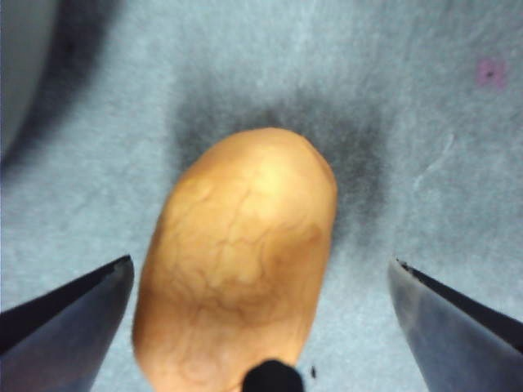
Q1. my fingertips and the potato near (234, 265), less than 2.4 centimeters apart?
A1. nope

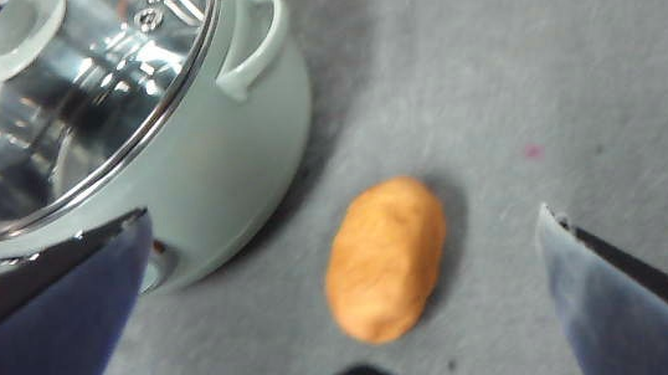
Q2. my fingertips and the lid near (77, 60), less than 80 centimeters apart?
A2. yep

